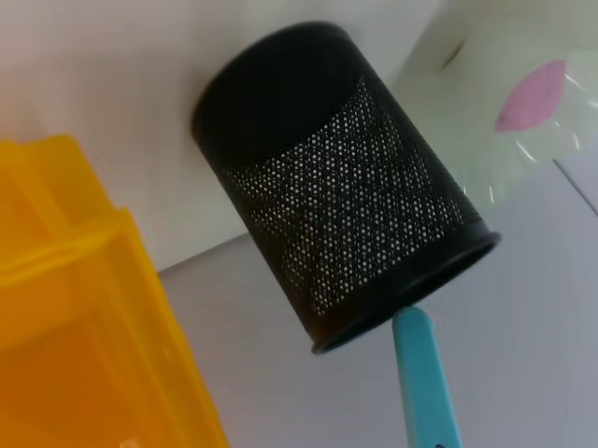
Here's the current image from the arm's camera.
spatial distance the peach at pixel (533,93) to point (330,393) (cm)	20.3
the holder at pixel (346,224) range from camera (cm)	19.1
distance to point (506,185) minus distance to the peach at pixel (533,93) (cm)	13.5
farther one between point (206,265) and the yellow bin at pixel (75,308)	point (206,265)
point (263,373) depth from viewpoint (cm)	34.1
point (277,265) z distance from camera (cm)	20.9
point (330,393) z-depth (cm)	34.3
